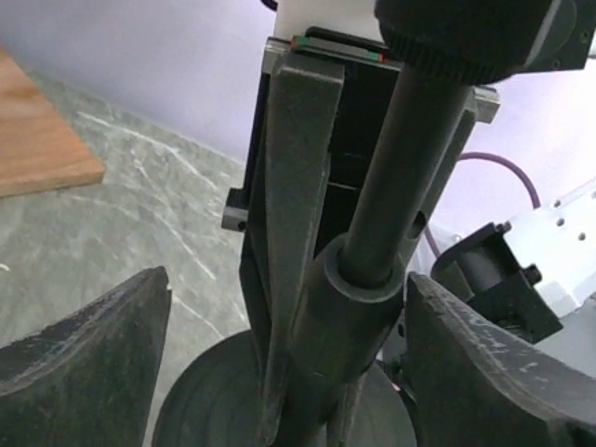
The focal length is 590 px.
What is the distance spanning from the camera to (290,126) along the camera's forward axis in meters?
0.181

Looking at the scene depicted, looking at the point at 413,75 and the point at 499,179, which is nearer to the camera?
the point at 413,75

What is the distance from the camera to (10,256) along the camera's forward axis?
0.406m

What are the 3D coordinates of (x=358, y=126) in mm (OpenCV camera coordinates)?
(21, -32, 197)

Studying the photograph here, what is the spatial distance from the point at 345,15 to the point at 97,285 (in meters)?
0.304

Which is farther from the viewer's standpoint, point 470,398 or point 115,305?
point 115,305

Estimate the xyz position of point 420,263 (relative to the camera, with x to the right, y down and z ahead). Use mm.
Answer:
(136, 44, 653)

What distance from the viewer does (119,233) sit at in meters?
0.474

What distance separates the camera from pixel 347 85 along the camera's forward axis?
18.7 cm

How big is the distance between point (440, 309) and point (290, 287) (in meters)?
0.084

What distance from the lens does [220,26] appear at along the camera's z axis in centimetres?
61.2

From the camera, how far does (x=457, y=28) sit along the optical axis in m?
0.079

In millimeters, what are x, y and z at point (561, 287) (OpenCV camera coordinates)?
(173, 42, 383)

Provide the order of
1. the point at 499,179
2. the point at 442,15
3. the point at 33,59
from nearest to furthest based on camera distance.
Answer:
1. the point at 442,15
2. the point at 33,59
3. the point at 499,179

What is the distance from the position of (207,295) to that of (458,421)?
1.264 feet

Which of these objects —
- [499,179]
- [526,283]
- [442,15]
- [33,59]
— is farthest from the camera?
[499,179]

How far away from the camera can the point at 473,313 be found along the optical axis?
0.366ft

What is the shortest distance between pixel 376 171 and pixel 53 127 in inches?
18.53

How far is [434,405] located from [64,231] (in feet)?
1.290

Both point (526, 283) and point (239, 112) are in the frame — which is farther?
point (239, 112)

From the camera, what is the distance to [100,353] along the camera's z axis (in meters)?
0.098

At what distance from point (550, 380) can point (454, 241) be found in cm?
67.7

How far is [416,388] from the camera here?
0.126m
